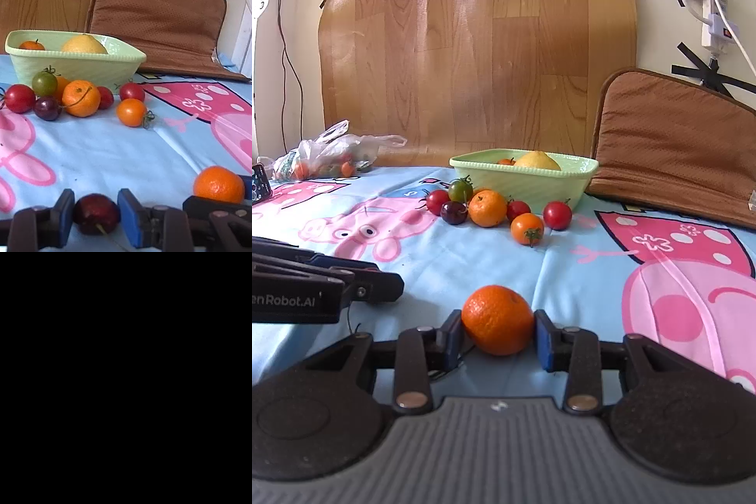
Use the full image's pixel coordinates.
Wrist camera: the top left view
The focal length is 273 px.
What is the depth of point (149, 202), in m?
0.18
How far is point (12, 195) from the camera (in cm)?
16.3
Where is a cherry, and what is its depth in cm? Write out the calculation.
Position in the image: (96, 213)
Edges: (96, 193), (96, 235)
Span in pixels = 235 - 193 = 42 px
Physical span ~ 2.3 cm
Distance from the camera = focal length * physical span / span in pixels = 273 * 2.3 / 42 = 14.9 cm
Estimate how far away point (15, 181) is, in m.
0.17
